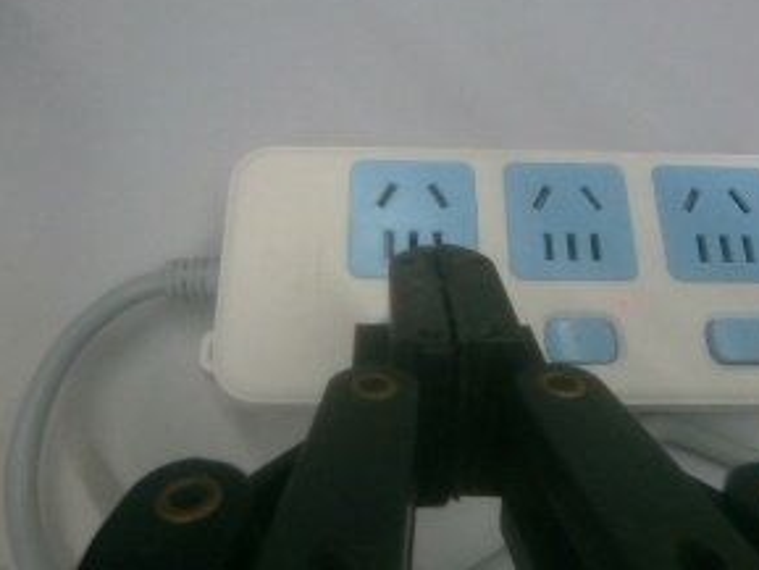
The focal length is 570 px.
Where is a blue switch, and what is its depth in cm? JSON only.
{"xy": [744, 340], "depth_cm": 14.3}
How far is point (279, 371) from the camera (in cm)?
14.0
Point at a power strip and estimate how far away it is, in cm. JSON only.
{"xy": [663, 253], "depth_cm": 15.2}
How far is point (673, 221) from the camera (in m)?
0.15
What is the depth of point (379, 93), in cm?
20.2
